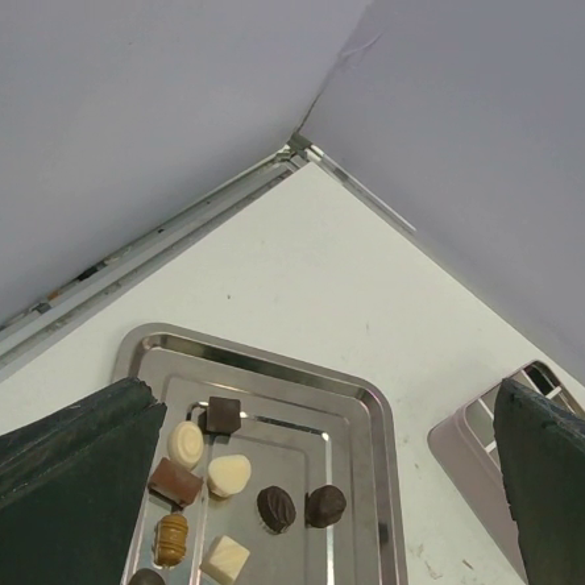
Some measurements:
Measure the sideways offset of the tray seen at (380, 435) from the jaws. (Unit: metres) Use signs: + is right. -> 0.041
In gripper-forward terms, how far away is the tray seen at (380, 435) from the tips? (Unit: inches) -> 7.0
